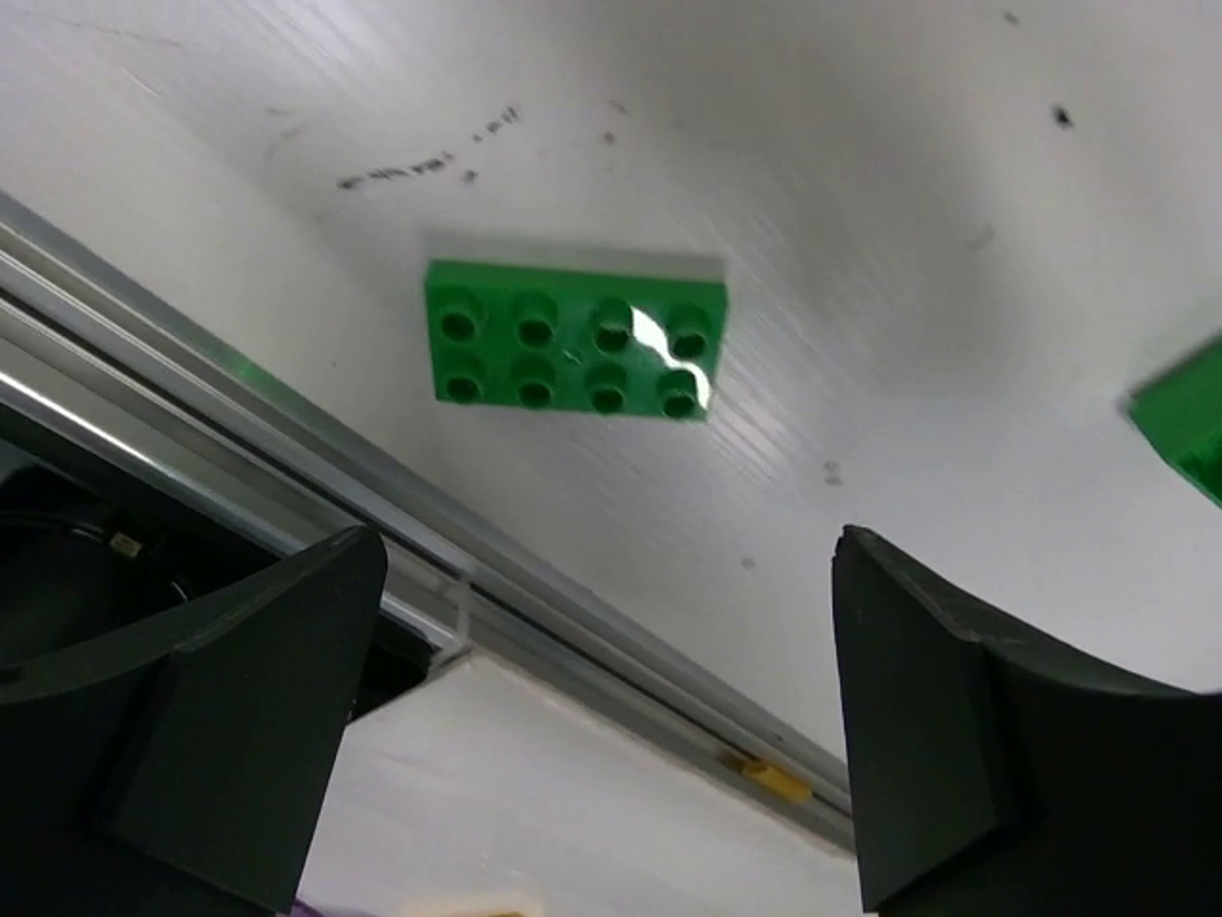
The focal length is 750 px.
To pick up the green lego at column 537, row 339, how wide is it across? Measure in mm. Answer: Approximately 30 millimetres.
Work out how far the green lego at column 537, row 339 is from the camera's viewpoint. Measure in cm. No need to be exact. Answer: About 16 centimetres.
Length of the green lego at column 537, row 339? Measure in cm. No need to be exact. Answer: Around 6 centimetres, longest side.
